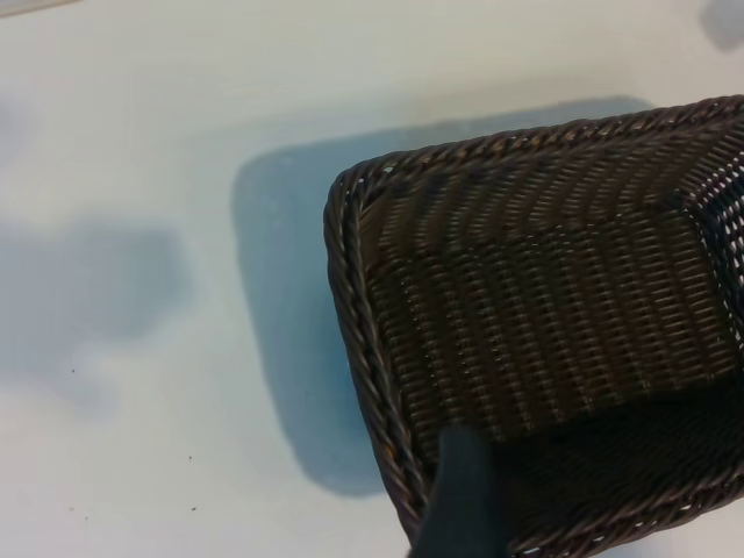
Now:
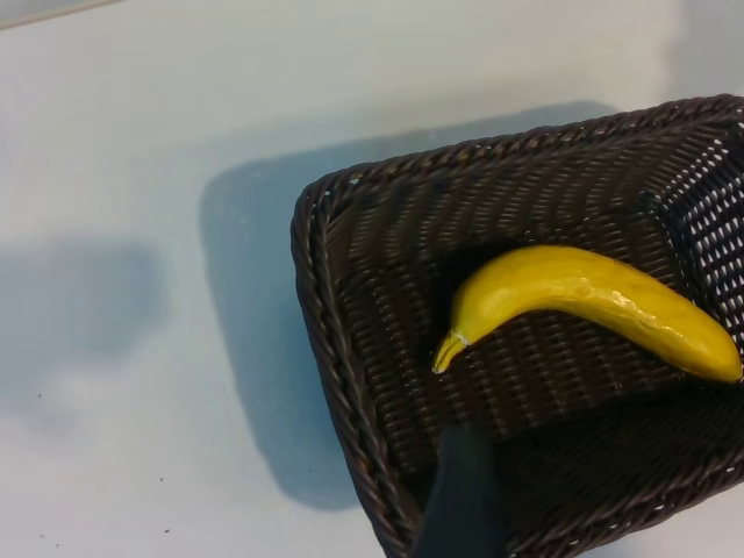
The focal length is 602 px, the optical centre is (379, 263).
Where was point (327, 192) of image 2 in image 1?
[361, 179]
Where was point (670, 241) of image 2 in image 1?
[703, 240]
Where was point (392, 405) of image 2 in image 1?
[417, 394]
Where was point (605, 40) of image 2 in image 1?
[642, 35]
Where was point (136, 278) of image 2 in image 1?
[169, 260]
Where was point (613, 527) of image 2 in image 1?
[638, 525]
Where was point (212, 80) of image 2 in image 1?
[247, 67]
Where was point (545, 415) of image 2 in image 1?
[571, 411]
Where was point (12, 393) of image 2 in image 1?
[46, 369]
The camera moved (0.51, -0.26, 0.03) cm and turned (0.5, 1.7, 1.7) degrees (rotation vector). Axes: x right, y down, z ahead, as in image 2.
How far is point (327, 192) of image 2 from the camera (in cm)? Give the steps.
Match in image 1: (361, 179)
Lens distortion: small
With the camera's turn undone = (361, 179) rotated by (-0.5, -1.7, -1.7) degrees = (341, 185)
Shift in x = 341 - 327 = 14 px
Pixels from centre = 341 - 379 = -38 px
Depth = (focal length * move right - pixels from centre * move ahead) / shift = (602 * 0.51 - (-38) * 0.03) / 14 = (307.02 - (-1.14)) / 14 = 308.16 / 14 = 22.0 cm
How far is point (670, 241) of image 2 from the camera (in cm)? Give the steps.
Match in image 1: (703, 240)
Lens distortion: small
With the camera's turn undone = (703, 240) rotated by (-0.5, -1.7, -1.7) degrees = (679, 236)
Shift in x = 679 - 670 = 9 px, too small to triangulate
Estimated depth ≈ 30.5 cm
